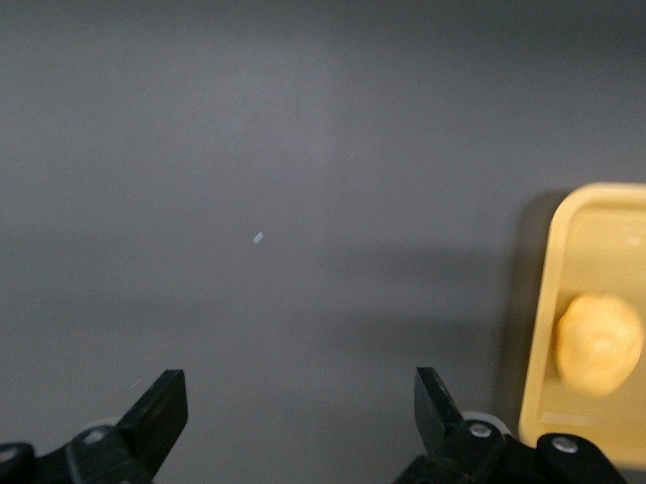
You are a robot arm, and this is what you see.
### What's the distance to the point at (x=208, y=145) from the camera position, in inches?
~14.9 in

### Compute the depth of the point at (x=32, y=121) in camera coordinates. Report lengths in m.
~0.387 m

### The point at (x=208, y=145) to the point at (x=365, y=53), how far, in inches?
~6.7 in

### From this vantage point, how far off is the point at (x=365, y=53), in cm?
~35.1 cm

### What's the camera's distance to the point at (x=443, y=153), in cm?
~36.1 cm

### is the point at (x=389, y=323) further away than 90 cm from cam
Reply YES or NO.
NO

